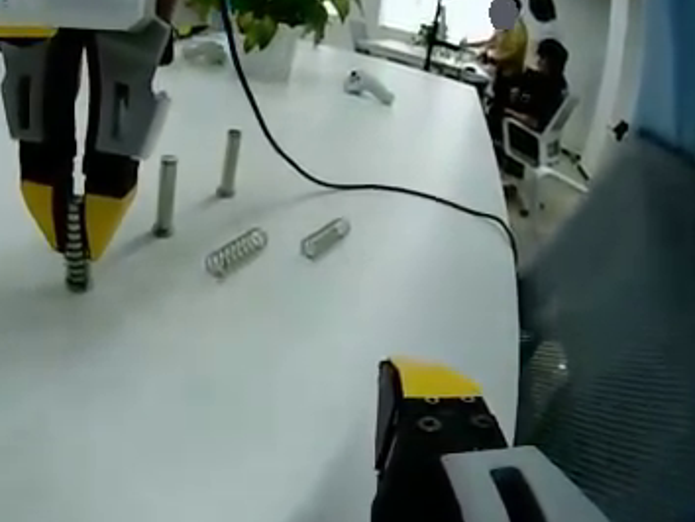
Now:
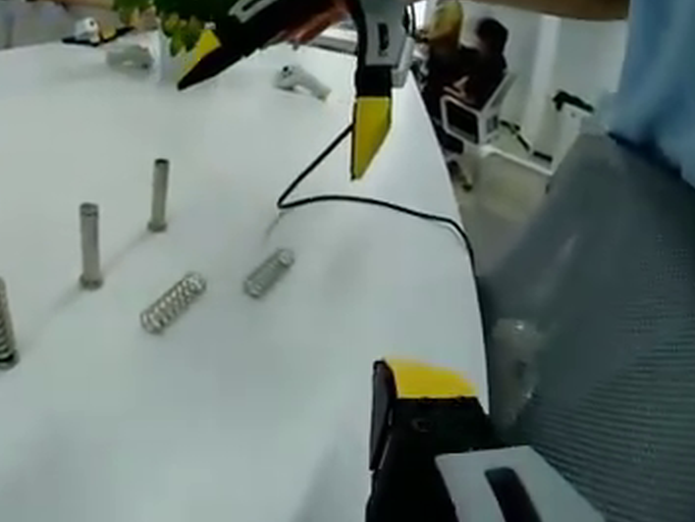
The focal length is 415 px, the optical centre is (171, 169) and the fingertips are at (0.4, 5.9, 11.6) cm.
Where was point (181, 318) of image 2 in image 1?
[243, 269]
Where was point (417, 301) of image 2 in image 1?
[459, 283]
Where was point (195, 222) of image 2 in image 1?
[261, 193]
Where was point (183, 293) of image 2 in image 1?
[247, 245]
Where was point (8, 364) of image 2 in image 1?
[82, 288]
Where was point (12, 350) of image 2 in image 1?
[87, 277]
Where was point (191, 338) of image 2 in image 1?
[251, 285]
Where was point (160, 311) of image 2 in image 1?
[224, 256]
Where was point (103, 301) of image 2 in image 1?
[172, 247]
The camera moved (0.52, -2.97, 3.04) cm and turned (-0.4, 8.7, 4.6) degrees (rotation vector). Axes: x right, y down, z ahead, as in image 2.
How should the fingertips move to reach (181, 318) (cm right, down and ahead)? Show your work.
Match in image 1: (243, 269)
Lens distortion: too large to triangulate
Depth by eye ~ 24.0 cm
Right of the camera ~ 0.6 cm
Down from the camera ~ 9.0 cm
From the fingertips = (right, down, depth) - fingertips = (0.6, 9.0, 24.0) - (0.4, 5.9, 11.6) = (0.2, 3.1, 12.4) cm
Between the fingers? no
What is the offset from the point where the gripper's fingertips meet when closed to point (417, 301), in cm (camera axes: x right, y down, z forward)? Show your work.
Match in image 1: (459, 283)
Lens distortion: too large to triangulate
Depth by eye ~ 25.5 cm
Right of the camera ~ 18.0 cm
Down from the camera ~ 9.7 cm
From the fingertips = (right, down, depth) - fingertips = (18.0, 9.7, 25.5) - (0.4, 5.9, 11.6) = (17.6, 3.8, 13.9) cm
Between the fingers? no
